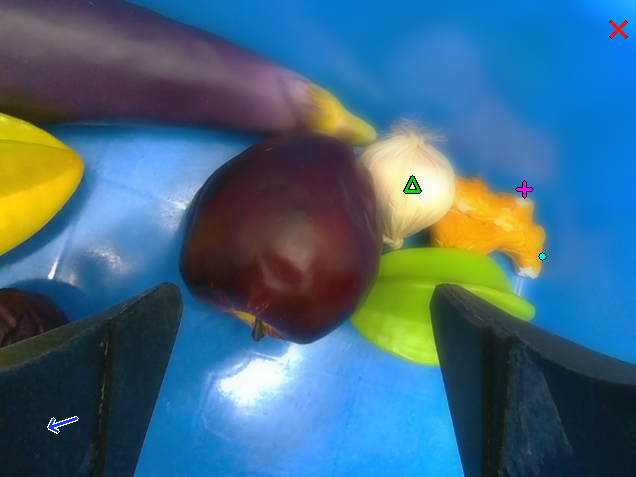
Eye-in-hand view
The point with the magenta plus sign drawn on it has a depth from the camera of 23.6 cm.
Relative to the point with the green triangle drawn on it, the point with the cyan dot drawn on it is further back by 6.7 cm.
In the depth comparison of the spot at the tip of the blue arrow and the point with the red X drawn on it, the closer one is the spot at the tip of the blue arrow.
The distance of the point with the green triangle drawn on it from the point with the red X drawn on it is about 8.7 cm.
